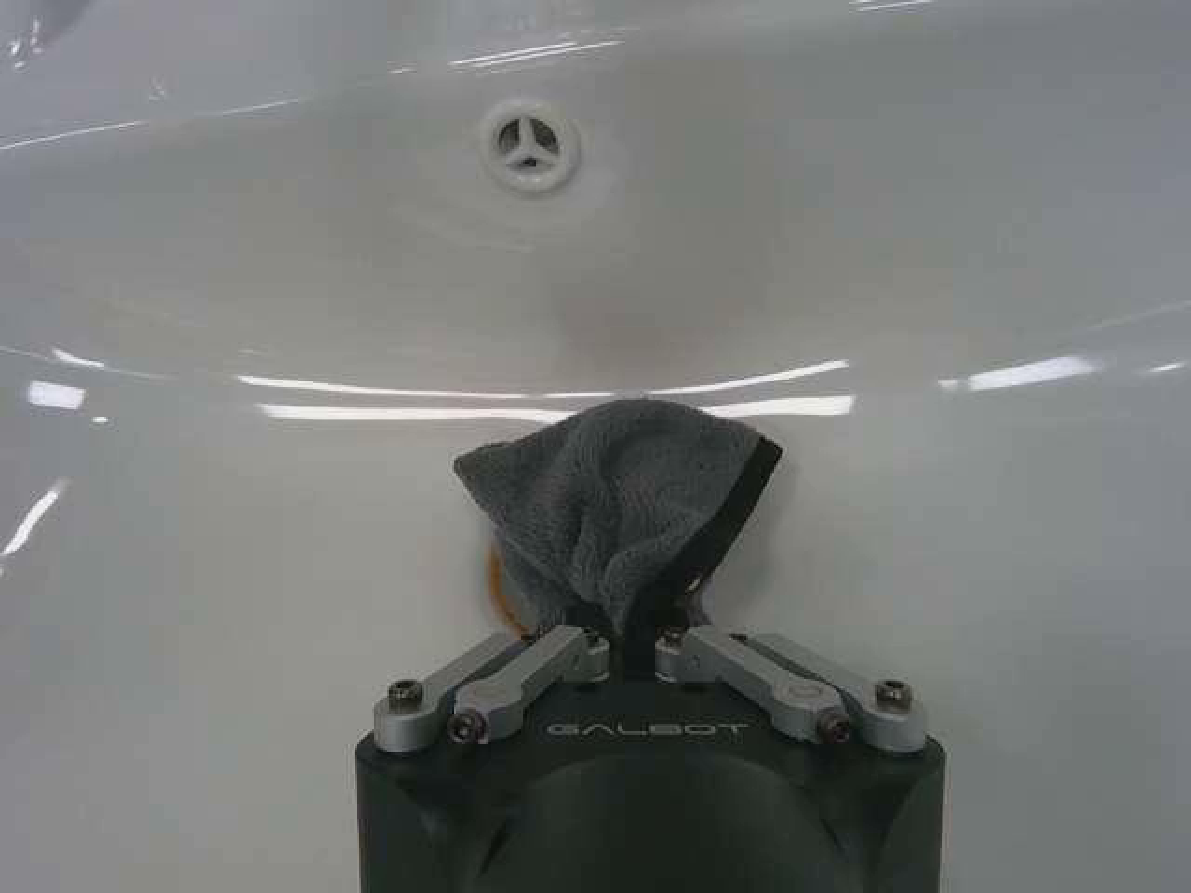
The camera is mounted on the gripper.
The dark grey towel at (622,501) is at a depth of 19.7 centimeters.
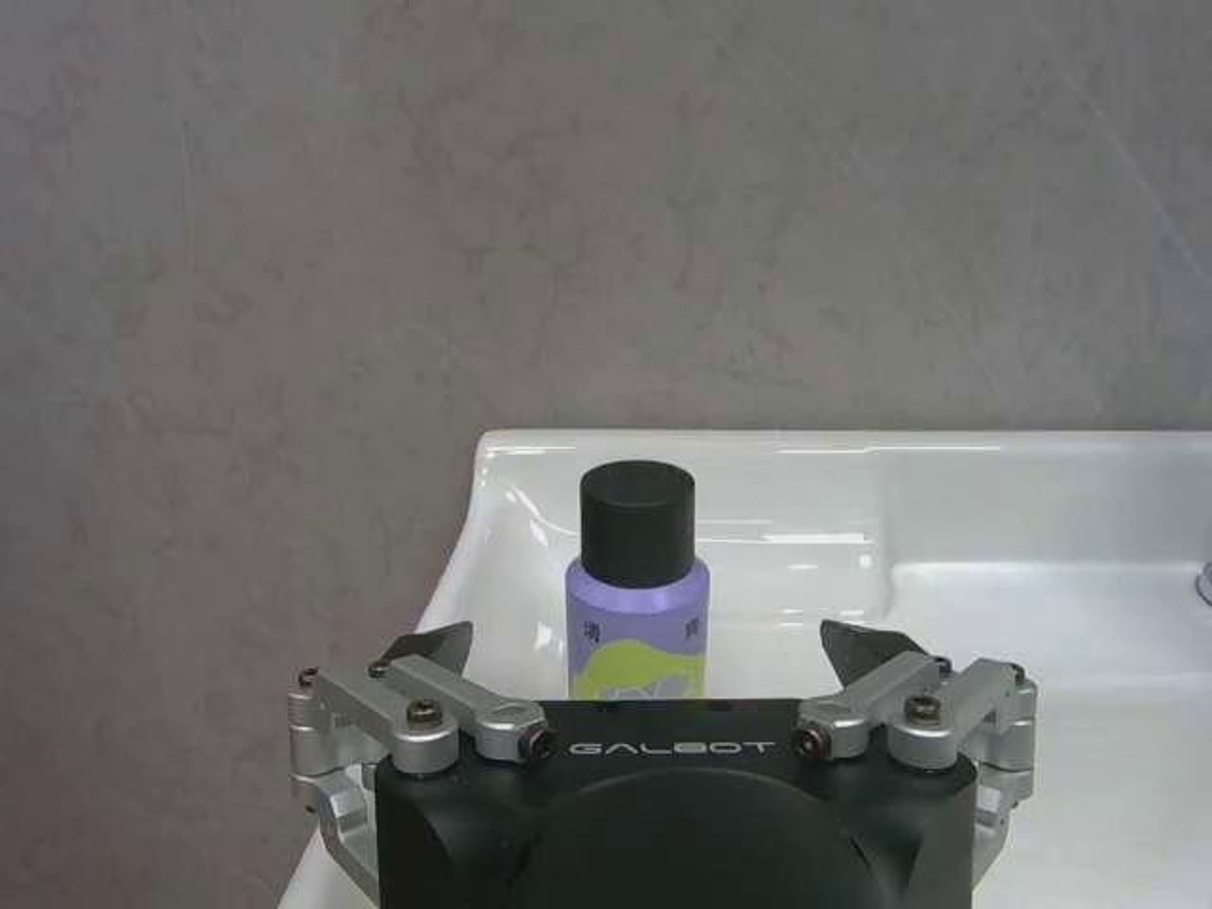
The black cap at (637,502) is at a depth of 20.4 centimeters.
